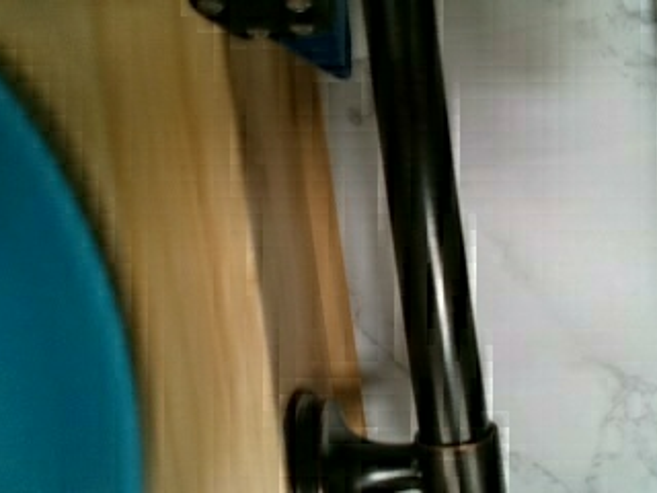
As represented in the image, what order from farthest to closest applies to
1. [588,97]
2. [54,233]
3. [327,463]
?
[588,97] > [327,463] > [54,233]

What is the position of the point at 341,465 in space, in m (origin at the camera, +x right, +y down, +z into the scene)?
(0.004, 0.063, 0.183)

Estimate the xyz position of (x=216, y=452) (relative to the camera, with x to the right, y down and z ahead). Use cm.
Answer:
(-2.6, 4.8, 15.2)

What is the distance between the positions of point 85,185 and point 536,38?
7.52 inches

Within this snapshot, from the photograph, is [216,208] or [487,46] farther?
[487,46]

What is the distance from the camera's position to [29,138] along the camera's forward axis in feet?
0.439

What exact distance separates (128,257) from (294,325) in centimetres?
6.7

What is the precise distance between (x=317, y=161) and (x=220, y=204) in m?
0.119

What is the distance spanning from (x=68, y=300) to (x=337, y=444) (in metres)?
0.089

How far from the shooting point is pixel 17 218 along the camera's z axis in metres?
0.141

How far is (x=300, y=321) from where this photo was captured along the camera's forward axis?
0.215m

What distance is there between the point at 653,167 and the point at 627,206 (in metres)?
0.019

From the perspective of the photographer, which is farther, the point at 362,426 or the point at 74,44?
the point at 362,426

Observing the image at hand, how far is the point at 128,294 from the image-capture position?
15.3 cm

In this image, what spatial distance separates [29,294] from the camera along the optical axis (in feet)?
0.473

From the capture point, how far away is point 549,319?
0.864 feet

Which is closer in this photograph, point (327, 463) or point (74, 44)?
point (74, 44)

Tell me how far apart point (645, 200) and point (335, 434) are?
16.1 centimetres

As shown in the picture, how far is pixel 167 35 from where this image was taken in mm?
150

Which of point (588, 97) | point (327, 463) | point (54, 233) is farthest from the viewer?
point (588, 97)

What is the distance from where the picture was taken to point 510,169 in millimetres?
263

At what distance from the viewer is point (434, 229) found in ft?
0.597

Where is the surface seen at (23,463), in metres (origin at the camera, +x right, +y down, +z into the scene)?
(-0.069, 0.050, 0.152)
